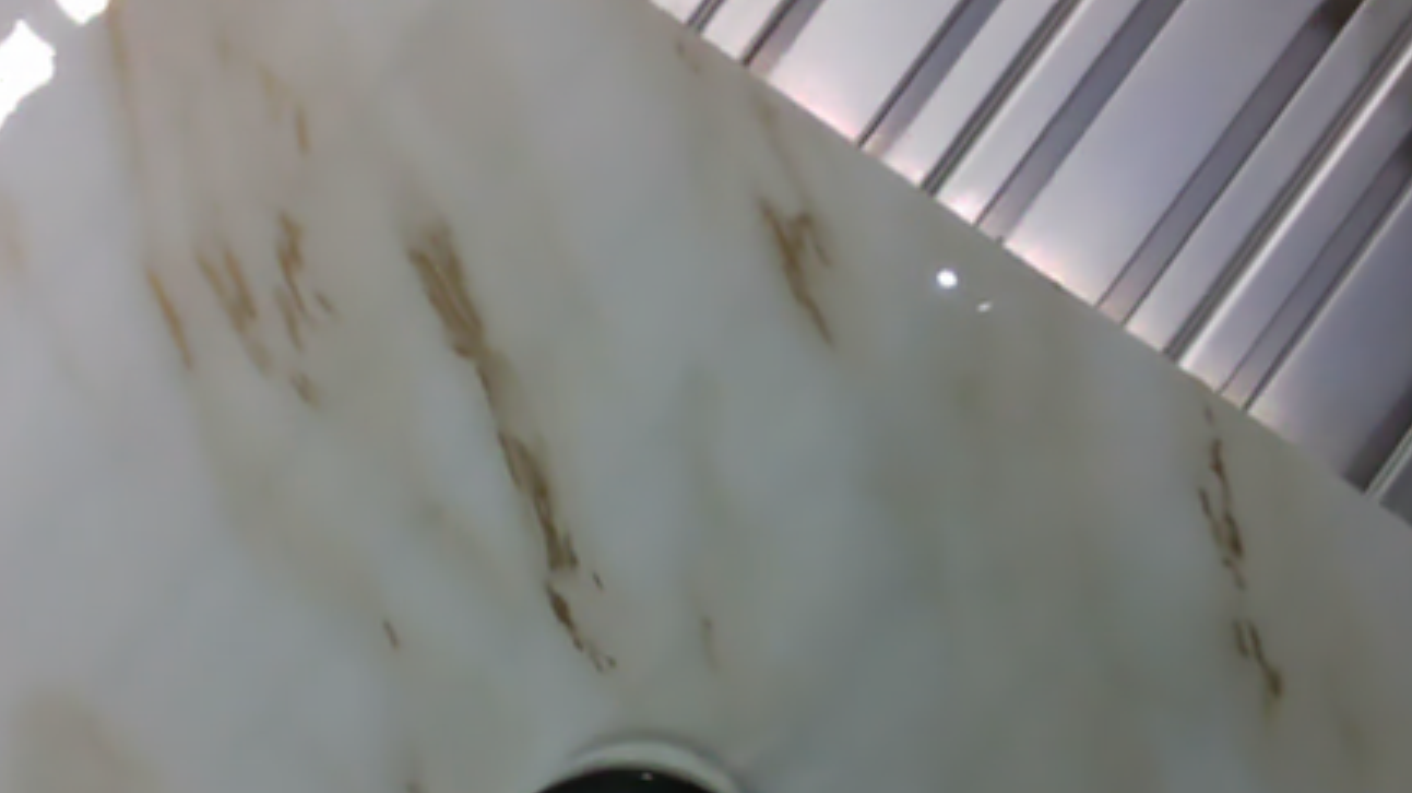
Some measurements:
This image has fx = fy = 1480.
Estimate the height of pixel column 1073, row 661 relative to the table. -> 0.0 cm
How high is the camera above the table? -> 40.5 cm
